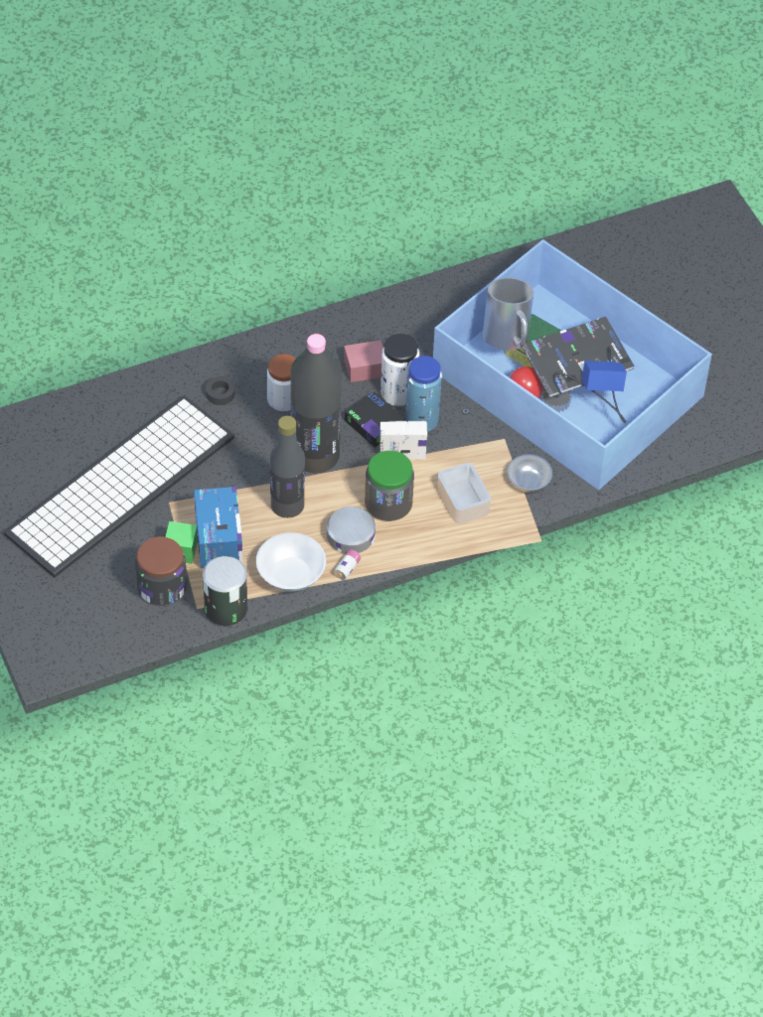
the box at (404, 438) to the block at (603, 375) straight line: 0.37m
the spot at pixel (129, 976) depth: 4.97m
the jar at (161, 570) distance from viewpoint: 4.47m
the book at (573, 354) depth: 4.77m
